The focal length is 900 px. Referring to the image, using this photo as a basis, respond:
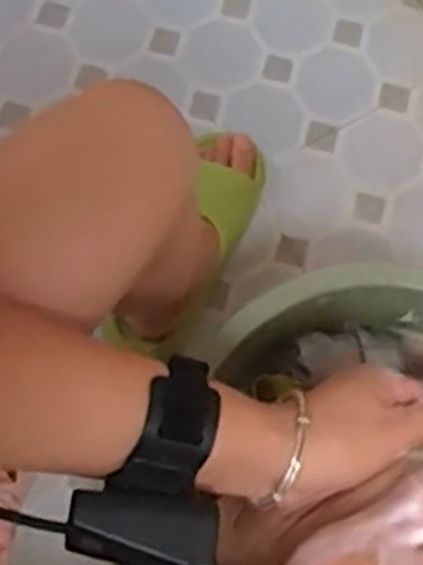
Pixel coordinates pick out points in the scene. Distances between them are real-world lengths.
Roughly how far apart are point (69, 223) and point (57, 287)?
34mm

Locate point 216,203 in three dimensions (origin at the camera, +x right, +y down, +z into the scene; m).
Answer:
(0.005, -0.083, 0.940)

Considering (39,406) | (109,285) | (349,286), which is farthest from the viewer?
(349,286)

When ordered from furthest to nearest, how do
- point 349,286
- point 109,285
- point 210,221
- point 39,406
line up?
1. point 210,221
2. point 349,286
3. point 109,285
4. point 39,406

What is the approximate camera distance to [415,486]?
0.448m

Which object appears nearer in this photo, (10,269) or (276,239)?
(10,269)

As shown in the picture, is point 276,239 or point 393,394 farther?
point 276,239

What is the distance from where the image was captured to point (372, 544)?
440 mm

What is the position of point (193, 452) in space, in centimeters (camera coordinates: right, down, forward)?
(-0.8, 8.0, 44.3)

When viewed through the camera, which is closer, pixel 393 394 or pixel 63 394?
pixel 63 394

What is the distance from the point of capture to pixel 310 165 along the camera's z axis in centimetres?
100.5

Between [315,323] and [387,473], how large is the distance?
0.893ft

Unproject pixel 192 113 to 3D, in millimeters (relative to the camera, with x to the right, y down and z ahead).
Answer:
(-22, -193, 1022)

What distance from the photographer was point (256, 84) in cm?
102.9

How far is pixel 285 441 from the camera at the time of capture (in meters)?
0.457

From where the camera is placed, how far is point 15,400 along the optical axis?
42.4 centimetres

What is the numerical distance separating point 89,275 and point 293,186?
1.847 ft

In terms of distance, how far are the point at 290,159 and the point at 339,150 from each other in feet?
0.186

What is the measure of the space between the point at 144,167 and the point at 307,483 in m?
0.181

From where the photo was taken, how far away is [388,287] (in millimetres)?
702

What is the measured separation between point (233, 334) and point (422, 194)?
0.389 meters

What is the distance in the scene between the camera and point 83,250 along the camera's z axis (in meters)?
0.465

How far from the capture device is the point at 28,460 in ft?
1.434
